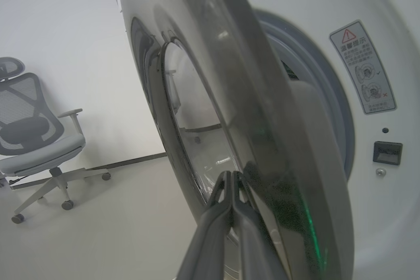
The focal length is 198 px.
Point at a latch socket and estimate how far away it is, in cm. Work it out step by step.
Location: (387, 153)
Edges: (386, 164), (388, 142)
Size in the image = √((388 - 386)² + (164 - 142)²) = 22 px
Actual size ≈ 2.1 cm
Distance from the camera = focal length × actual size / size in the image = 198 × 2.1 / 22 = 18.9 cm
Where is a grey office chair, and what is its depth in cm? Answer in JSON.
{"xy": [29, 132], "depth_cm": 135.8}
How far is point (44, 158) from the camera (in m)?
1.124
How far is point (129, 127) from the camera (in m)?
1.576
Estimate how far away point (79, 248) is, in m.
0.802
